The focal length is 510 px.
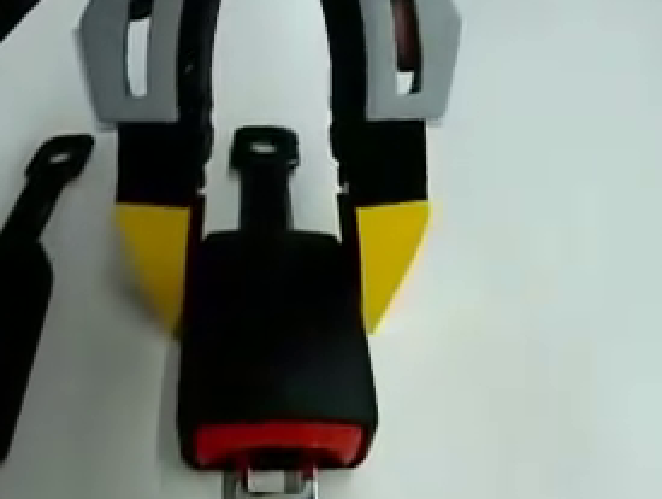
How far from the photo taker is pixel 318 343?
0.450ft

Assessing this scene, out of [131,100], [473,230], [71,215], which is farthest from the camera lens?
[473,230]

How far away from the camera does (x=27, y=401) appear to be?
141mm

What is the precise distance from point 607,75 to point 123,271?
423mm

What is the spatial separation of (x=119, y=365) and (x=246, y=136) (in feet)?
0.370

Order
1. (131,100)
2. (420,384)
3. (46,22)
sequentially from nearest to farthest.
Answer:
1. (131,100)
2. (420,384)
3. (46,22)

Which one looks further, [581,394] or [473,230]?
[473,230]

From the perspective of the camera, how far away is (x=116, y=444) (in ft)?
0.451

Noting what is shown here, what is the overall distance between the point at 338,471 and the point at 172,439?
2.04 inches

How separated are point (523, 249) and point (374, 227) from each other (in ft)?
0.338

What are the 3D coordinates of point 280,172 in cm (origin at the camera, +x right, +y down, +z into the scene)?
(-2.0, -3.1, 20.4)

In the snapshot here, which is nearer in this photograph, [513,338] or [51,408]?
[51,408]

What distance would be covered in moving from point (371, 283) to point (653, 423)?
134 mm

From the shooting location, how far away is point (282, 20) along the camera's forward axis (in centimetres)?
34.9

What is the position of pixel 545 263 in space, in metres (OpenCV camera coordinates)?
(0.096, 0.003, 0.215)

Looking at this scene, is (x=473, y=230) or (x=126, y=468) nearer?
(x=126, y=468)

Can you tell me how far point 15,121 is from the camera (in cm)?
24.3

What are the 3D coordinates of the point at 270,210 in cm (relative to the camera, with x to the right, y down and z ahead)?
(-2.1, -1.4, 18.5)

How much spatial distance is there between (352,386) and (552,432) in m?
0.084

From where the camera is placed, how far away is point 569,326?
195 mm

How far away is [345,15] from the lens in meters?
0.127

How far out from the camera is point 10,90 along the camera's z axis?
266 mm

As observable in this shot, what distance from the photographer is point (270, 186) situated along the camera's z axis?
19.5 centimetres
